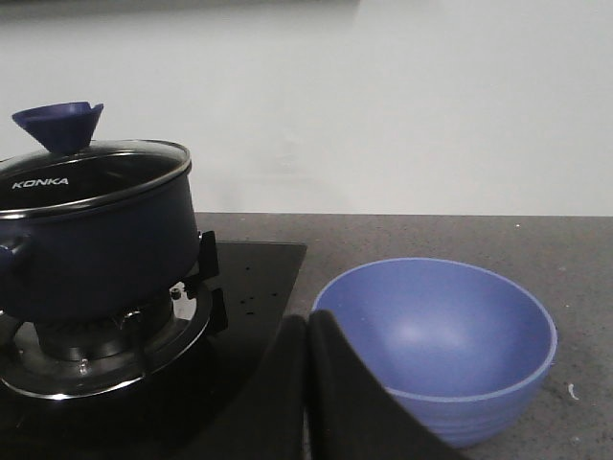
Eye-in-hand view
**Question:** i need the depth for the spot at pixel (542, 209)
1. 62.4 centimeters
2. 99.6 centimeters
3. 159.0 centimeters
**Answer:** 1.

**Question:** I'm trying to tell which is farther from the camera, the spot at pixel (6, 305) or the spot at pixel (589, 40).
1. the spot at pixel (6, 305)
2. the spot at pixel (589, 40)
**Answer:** 2.

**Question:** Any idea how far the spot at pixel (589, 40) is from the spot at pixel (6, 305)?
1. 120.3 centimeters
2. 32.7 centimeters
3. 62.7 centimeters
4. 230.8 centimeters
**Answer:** 3.

